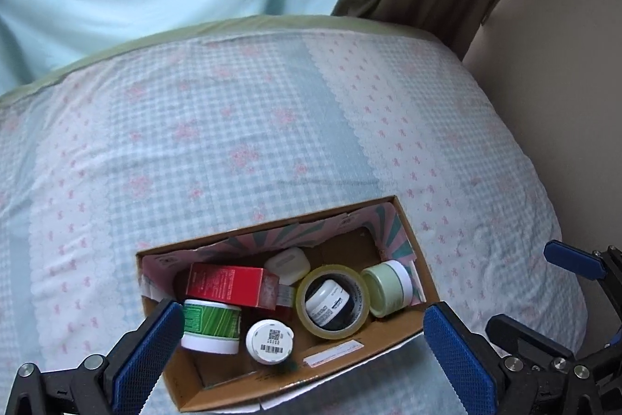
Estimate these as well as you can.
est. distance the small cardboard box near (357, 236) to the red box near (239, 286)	20cm
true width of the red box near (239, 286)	4cm
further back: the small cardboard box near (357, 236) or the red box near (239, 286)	The small cardboard box
